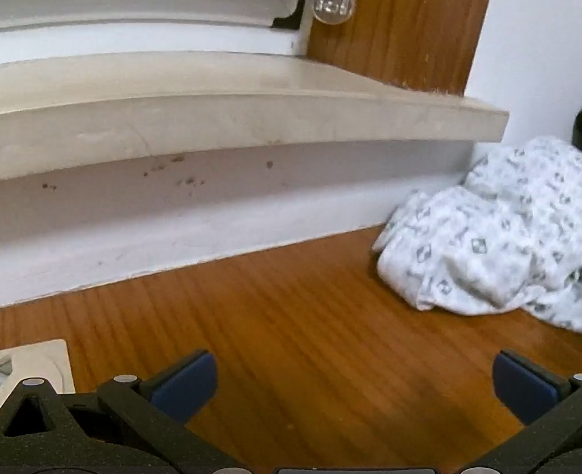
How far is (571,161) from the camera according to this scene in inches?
13.31

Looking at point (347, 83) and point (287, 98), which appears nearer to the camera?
point (287, 98)

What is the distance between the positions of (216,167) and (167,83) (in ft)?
0.23

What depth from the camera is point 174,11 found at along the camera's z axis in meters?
0.27

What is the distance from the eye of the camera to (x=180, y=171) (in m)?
0.23

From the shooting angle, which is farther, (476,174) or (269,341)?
(476,174)

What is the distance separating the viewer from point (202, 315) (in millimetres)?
227

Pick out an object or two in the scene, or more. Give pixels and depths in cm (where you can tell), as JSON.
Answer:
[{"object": "stone window sill", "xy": [177, 111]}, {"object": "wooden table", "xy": [324, 311], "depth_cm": 24.6}]

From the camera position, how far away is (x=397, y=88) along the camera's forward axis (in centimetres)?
27.4

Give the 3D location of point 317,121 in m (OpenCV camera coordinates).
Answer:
(0.013, -0.059, 0.214)

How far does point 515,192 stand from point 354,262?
156 millimetres

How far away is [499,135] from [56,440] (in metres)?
0.36

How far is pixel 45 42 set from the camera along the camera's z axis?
22.7 cm

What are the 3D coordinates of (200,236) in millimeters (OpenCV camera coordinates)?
(-56, -1, 260)

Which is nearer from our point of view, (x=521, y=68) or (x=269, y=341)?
(x=269, y=341)

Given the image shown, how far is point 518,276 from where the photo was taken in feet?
0.83

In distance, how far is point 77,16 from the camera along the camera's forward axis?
0.753ft

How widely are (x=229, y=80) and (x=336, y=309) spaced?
14.2 centimetres
